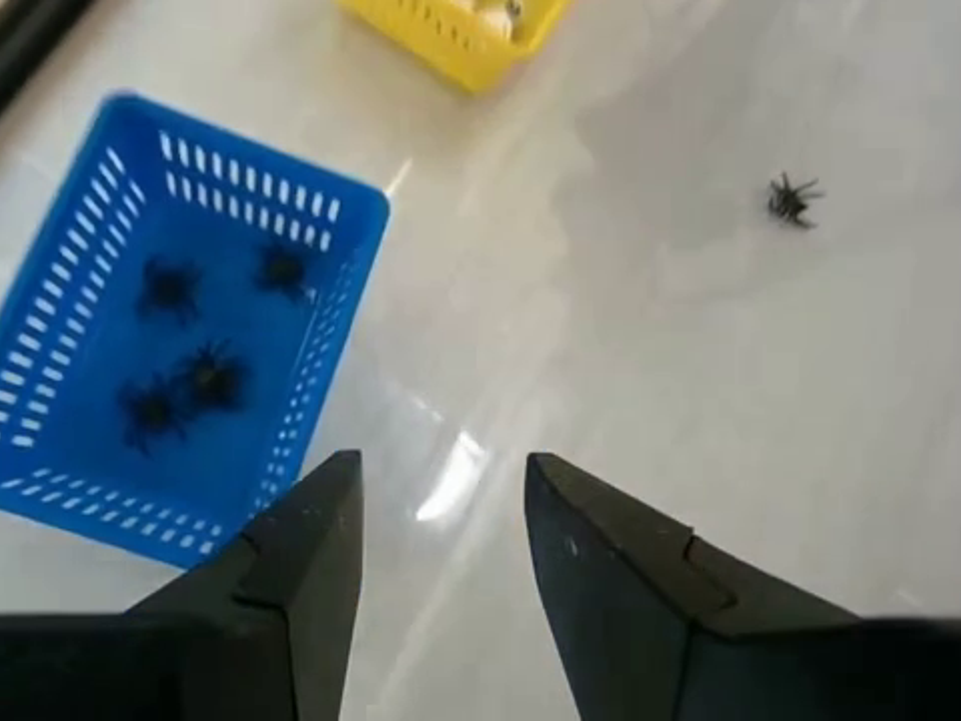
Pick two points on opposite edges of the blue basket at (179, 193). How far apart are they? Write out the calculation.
Real span ≈ 15.2 cm
Opposite edges: (86, 535), (241, 139)
Span in pixels = √((241 − 86)² + (535 − 139)²) = 425 px
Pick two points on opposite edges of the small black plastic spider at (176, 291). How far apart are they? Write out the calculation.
Real span ≈ 2.1 cm
Opposite edges: (145, 286), (194, 294)
Span in pixels = √((194 − 145)² + (294 − 286)²) = 50 px
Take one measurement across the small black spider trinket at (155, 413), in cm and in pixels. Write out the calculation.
Real span ≈ 2.2 cm
Opposite edges: (127, 423), (178, 406)
Span in pixels = √((178 − 127)² + (423 − 406)²) = 54 px
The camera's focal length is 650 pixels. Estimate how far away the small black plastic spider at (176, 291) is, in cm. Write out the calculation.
Depth = focal length × real span ÷ span in pixels = 650 × 2.1 ÷ 50 = 27.3 cm
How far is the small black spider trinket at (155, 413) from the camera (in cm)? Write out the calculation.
Depth = focal length × real span ÷ span in pixels = 650 × 2.2 ÷ 54 = 26.5 cm
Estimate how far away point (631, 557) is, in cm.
7.0
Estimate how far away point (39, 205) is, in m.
0.28
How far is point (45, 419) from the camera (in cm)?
26.0
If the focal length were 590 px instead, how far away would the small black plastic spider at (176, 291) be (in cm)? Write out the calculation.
Depth = focal length × real span ÷ span in pixels = 590 × 2.1 ÷ 50 = 24.8 cm
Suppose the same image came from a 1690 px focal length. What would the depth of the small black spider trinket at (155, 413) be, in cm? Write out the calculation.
Depth = focal length × real span ÷ span in pixels = 1690 × 2.2 ÷ 54 = 68.9 cm
